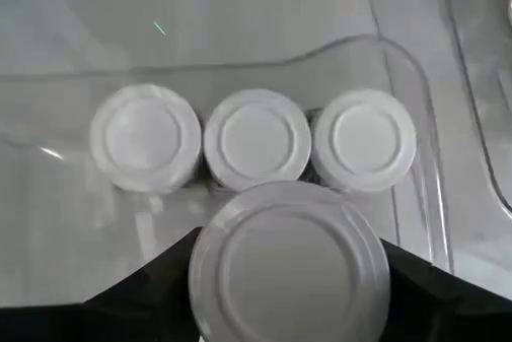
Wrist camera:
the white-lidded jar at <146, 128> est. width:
4.4 cm
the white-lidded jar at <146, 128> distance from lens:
13.3 cm
